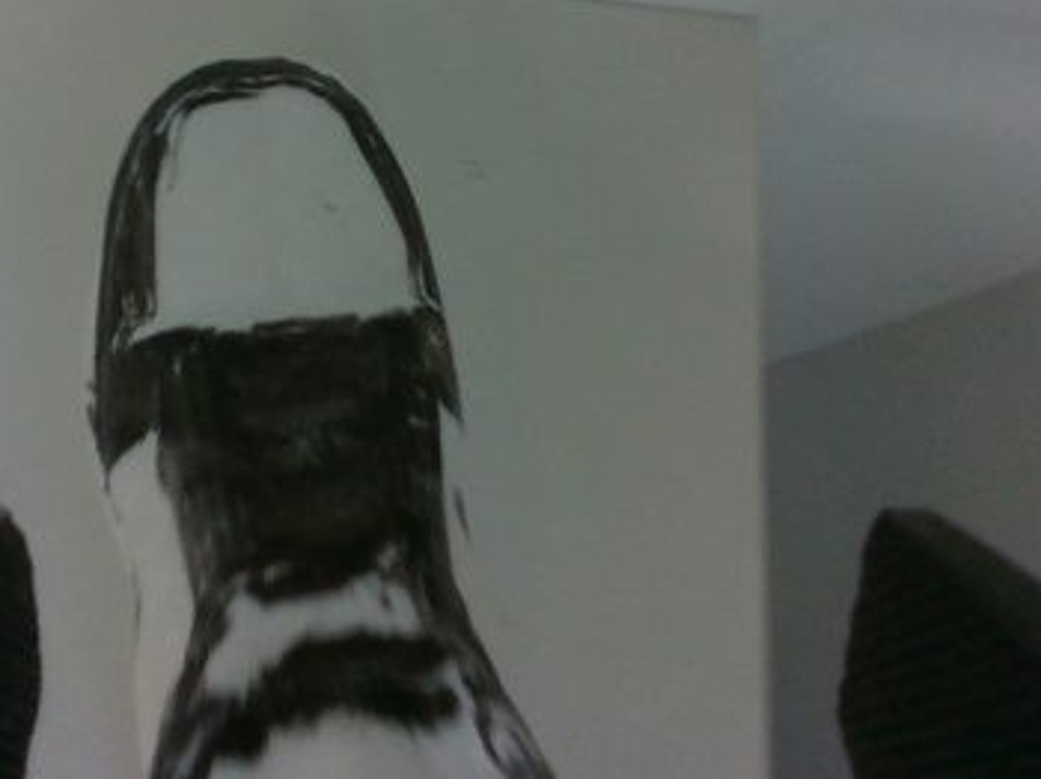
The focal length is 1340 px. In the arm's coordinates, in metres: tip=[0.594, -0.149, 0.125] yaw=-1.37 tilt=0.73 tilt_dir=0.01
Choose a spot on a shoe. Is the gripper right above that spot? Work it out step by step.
Shoe: at (284, 423)
Spot straight below the gripper: (380, 644)
Gap right in the picture ≈ -0.011 m
Gap up in the picture ≈ 0.028 m
Picture right, in the arm's axes = (cos(yaw), sin(yaw)) = (cos(-1.37), sin(-1.37)) = (0.199, -0.980)
Picture up, in the arm's axes = (-sin(yaw), cos(yaw)) = (0.980, 0.199)
Move = gap right × picture right + gap up × picture up = -0.011 × (0.199, -0.980) + 0.028 × (0.980, 0.199) = (0.025, 0.016) m
New position = tip + move = (0.594, -0.149) + (0.025, 0.016) = (0.619, -0.133) m
Distance to move = √(0.025² + 0.016²) = 0.030 m
Lined up (within 0.02 m)? 0.030 ≥ 0.02, so no
